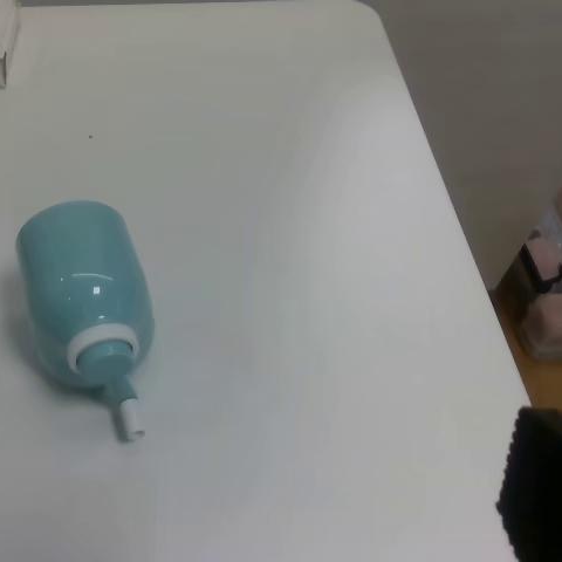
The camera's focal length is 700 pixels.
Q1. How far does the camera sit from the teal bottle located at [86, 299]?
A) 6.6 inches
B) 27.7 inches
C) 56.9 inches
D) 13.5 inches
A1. D

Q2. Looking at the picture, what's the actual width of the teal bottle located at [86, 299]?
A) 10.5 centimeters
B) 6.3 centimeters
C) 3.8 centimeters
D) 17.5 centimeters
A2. B

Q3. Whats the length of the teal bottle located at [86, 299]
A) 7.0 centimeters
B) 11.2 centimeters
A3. B

